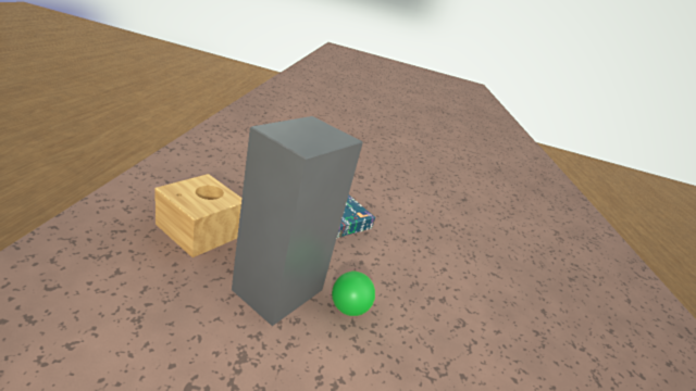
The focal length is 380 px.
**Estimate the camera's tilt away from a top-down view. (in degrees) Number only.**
61

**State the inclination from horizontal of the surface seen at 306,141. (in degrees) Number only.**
0

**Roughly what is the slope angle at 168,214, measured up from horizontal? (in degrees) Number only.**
90

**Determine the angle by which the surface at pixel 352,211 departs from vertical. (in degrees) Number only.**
90

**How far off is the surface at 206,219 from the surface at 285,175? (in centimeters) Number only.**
13.8

